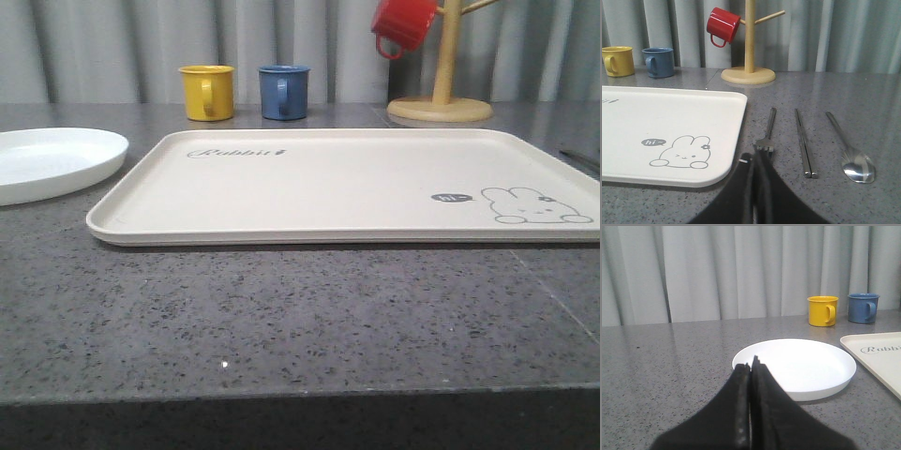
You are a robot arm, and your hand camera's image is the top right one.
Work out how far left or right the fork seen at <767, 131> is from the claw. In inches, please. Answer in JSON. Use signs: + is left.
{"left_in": -0.8}

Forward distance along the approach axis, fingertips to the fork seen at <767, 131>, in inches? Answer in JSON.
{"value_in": 8.1}

